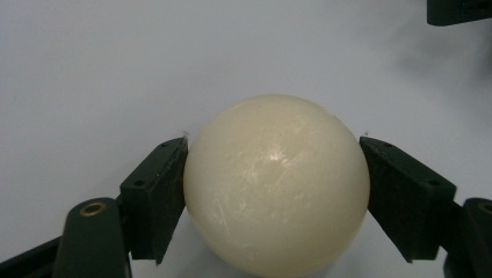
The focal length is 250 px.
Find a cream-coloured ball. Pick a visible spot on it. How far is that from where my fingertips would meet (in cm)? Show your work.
Where the fingertips would meet: at (268, 153), depth ≈ 11.2 cm
Cream-coloured ball: at (277, 174), depth ≈ 7.3 cm
Ahead = object depth - fingertip depth = 7.3 - 11.2 = -3.9 cm
Right of the fingertips ≈ -0.1 cm
Down from the fingertips ≈ 0.4 cm
Total distance = √(ahead² + right² + down²) = √((-3.9)² + (-0.1)² + 0.4²) = 3.9 cm
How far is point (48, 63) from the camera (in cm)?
17.1
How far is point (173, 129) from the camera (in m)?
0.15
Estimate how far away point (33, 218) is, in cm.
12.0
